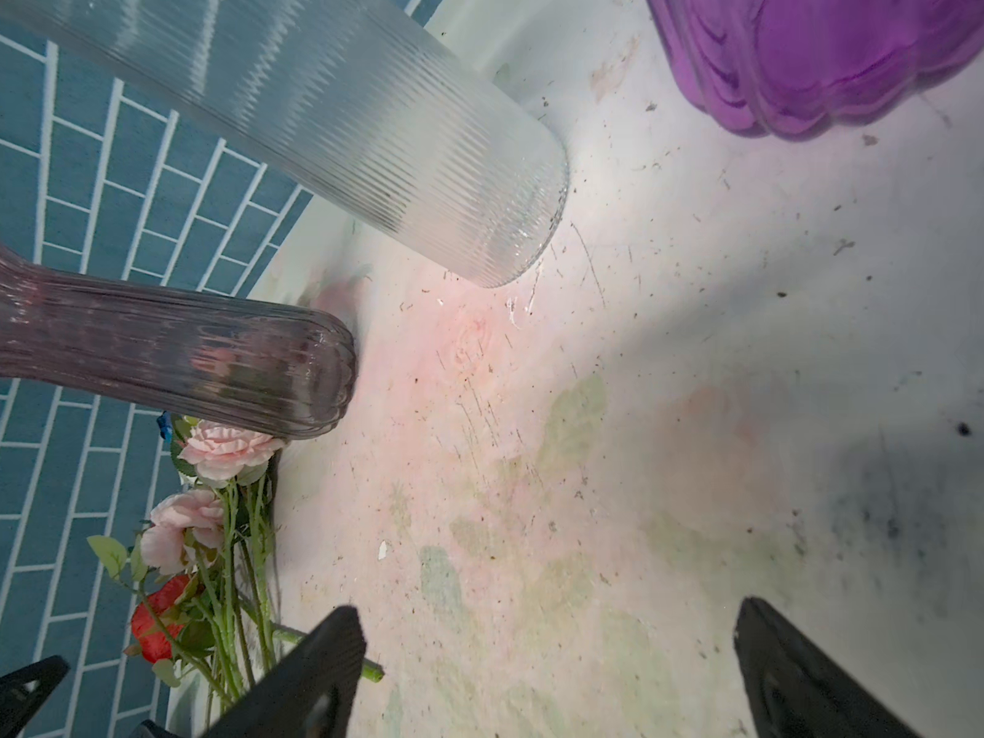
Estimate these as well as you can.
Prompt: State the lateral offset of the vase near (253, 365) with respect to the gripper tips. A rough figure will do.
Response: Approximately 8 inches left.

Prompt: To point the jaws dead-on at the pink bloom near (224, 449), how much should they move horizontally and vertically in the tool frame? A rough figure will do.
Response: It's 11 inches left and 5 inches down in the gripper's frame.

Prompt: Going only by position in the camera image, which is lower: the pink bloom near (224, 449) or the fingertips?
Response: In the camera image, the fingertips appear lower than the pink bloom near (224, 449).

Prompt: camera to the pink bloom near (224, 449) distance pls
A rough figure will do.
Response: Looks like 15 inches.

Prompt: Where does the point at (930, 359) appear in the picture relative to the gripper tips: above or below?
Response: In the picture, the point at (930, 359) is above the gripper tips.

